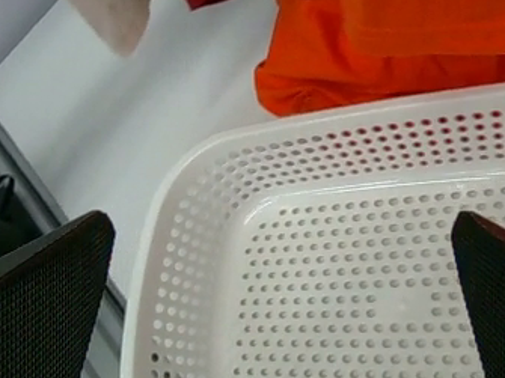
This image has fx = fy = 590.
Looking at the image, how far left or right of the fingertips is the white basket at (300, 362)? I need it in meters. Digits only. Use signs: + is left.

-0.010

How much reach is still needed along the approach axis to get level with the white basket? I need it in meters. Digits only.

0.069

